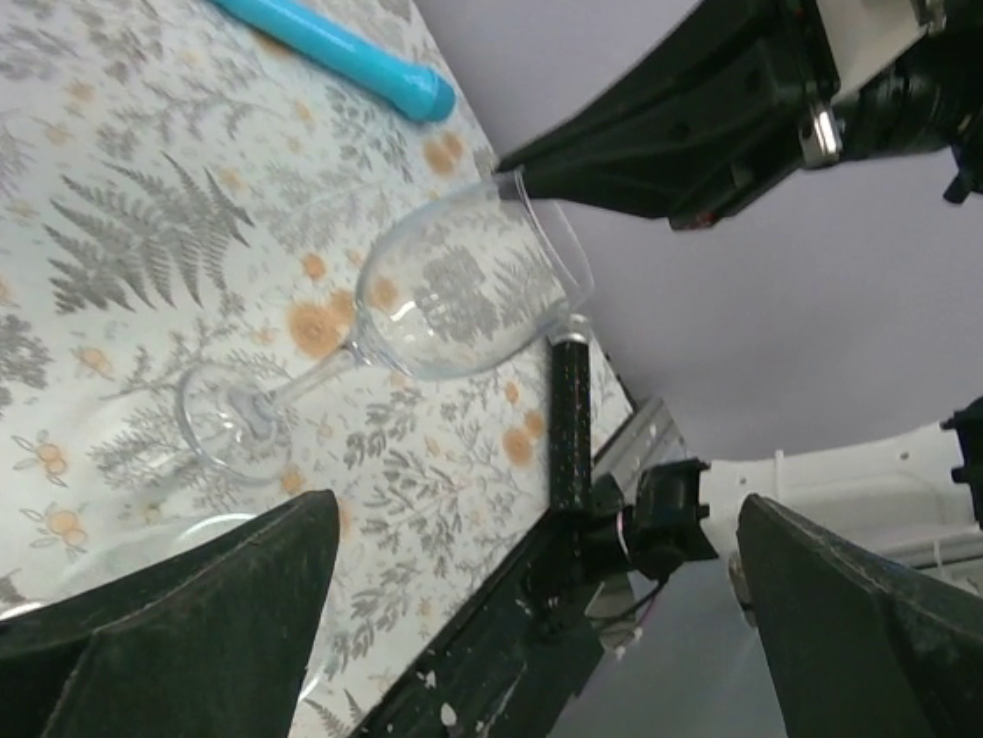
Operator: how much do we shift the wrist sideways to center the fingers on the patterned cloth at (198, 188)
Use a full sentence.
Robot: To line the gripper up with the patterned cloth at (198, 188), it needs to move 23.8 centimetres left.
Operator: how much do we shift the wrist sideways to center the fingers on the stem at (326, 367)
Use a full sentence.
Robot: To line the gripper up with the stem at (326, 367), it needs to move 15.9 centimetres left.
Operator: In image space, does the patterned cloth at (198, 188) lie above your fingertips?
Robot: Yes.
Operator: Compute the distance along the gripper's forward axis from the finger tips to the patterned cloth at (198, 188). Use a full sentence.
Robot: Looking down the gripper's axis, the fingertips are behind the patterned cloth at (198, 188) by 34.0 centimetres.
